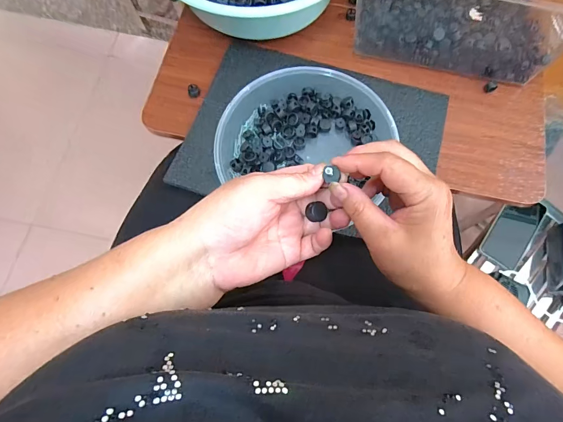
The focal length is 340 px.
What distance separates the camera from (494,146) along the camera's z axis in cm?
47.9

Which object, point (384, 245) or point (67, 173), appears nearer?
point (384, 245)

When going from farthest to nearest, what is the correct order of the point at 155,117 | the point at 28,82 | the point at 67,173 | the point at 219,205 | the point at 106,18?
the point at 106,18 > the point at 28,82 > the point at 67,173 > the point at 155,117 > the point at 219,205

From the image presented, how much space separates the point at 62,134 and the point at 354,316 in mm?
1228

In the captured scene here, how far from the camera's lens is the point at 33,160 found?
1.113 m

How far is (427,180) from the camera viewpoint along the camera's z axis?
0.743 ft

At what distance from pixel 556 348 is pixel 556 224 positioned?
1.799 ft

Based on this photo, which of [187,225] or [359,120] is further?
[359,120]

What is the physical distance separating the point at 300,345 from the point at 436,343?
0.240 feet

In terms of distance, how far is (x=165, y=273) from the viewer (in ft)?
0.748

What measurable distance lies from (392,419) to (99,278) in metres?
0.183

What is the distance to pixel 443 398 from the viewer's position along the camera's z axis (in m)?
0.136

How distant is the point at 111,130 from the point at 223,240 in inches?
44.01

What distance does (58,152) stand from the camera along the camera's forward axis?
1.114m

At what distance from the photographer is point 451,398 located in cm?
13.6

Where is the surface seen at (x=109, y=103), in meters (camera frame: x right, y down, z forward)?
(-0.575, -0.365, 1.221)

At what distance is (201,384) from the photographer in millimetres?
137

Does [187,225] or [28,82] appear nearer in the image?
[187,225]

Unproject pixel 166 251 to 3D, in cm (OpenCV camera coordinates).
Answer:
(-7.3, 2.6, 22.8)

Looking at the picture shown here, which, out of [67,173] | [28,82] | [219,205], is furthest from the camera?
[28,82]

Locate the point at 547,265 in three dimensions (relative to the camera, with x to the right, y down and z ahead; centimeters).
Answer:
(52.5, 10.9, 62.3)

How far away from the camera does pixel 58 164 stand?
109.4 centimetres

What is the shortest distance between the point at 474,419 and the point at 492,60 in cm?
52.2
